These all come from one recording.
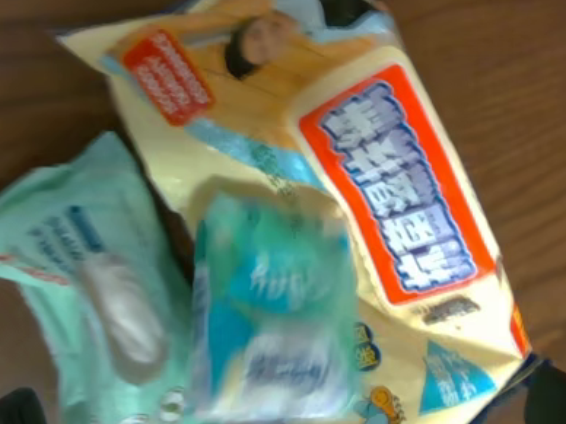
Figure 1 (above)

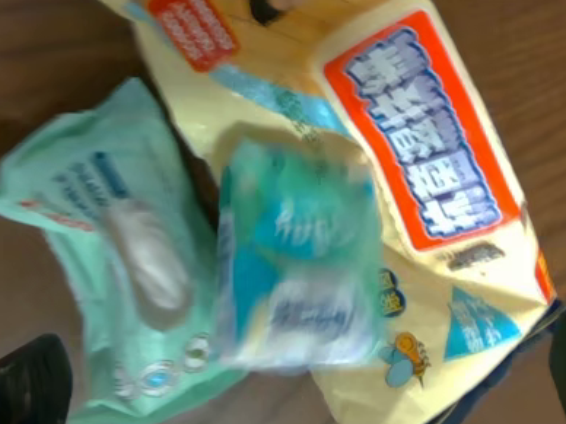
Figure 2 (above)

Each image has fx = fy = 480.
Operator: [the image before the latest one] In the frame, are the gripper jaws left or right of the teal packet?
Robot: Right.
